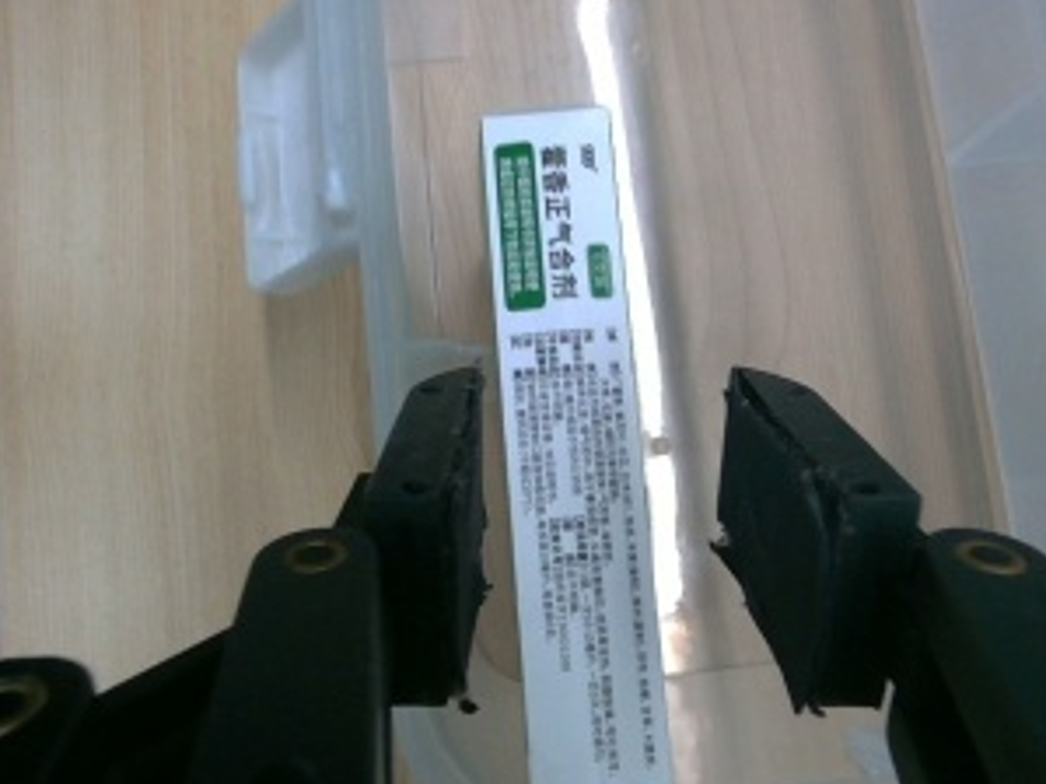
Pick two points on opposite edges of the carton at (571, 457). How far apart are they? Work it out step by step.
True size ≈ 2.6 cm
Edge pixels: (508, 463), (641, 452)
Size in the image = √((641 - 508)² + (463 - 452)²) = 133 px
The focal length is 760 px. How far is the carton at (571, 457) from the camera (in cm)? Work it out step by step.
Distance from the camera = focal length × true size / size in the image = 760 × 2.6 / 133 = 14.9 cm
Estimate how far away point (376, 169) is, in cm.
16.0
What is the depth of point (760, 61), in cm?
26.8
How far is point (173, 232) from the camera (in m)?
0.25
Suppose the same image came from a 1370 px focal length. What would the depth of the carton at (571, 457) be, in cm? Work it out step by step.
Distance from the camera = focal length × true size / size in the image = 1370 × 2.6 / 133 = 26.8 cm
